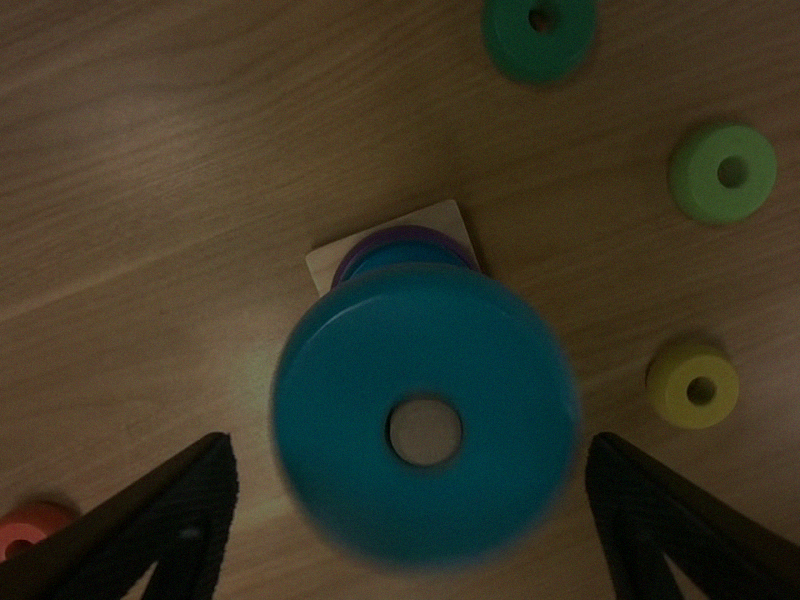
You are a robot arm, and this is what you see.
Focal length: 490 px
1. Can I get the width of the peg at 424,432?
around 1.4cm
